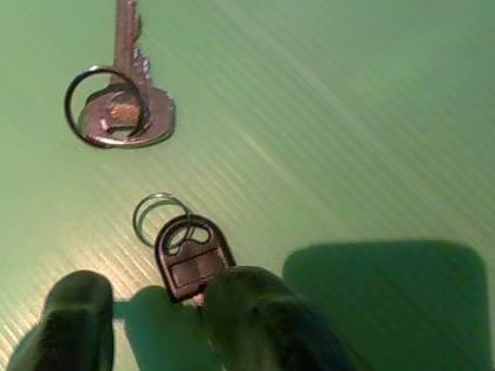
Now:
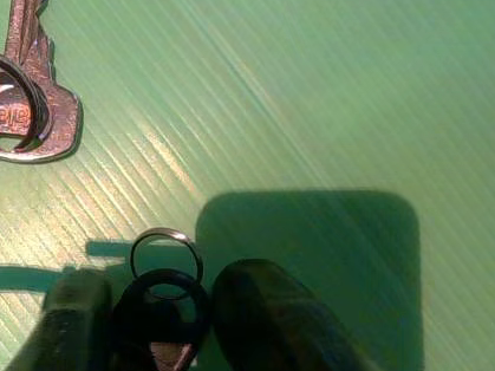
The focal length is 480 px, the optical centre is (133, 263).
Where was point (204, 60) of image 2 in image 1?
[265, 59]
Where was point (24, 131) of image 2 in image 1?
[132, 124]
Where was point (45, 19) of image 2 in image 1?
[141, 43]
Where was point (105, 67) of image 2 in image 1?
[189, 73]
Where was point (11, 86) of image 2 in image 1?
[121, 93]
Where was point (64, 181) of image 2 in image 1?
[163, 159]
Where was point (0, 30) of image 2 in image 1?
[109, 54]
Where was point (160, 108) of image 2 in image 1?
[233, 98]
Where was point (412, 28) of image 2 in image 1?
[433, 14]
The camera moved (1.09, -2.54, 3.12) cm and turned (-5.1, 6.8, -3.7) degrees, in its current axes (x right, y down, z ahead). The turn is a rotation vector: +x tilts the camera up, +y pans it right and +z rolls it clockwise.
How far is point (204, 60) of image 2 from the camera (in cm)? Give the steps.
Same point in image 1: (265, 59)
Lens distortion: small
With the camera's turn undone = (265, 59) rotated by (5.1, -6.8, 3.7) degrees = (224, 20)
Disparity in y = 20 - 60 = -40 px
Pixels from centre = 20 - 263 = -243 px
Depth = (focal length * move down - pixels from centre * move ahead) / disparity = (480 * (-2.54) - (-243) * 3.12) / (-40) = (-1219.2 - (-758.16)) / (-40) = -461.04 / (-40) = 11.5 cm
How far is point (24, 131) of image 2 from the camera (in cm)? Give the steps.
Same point in image 1: (132, 124)
Lens distortion: small
With the camera's turn undone = (132, 124) rotated by (5.1, -6.8, 3.7) degrees = (85, 74)
Disparity in x = 85 - 24 = 61 px
Pixels from centre = 85 - 133 = -48 px
Depth = (focal length * move right - pixels from centre * move ahead) / disparity = (480 * 1.09 - (-48) * 3.12) / 61 = (523.2 - (-149.76)) / 61 = 672.96 / 61 = 11.0 cm
